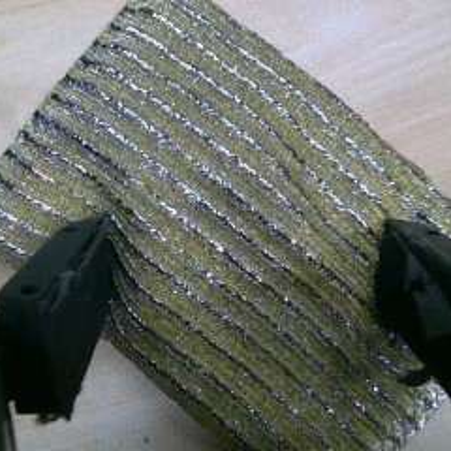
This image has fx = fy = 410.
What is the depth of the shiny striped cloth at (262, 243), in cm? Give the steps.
Real size ≈ 11.0 cm
Opposite edges: (53, 91), (385, 333)
Apparent size = sqrt((385 - 53)^2 + (333 - 91)^2) = 411 px
Depth = focal length * real size / apparent size = 410 * 11.0 / 411 = 11.0 cm
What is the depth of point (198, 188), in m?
0.112
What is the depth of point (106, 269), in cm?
9.3
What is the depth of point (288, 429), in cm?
10.7
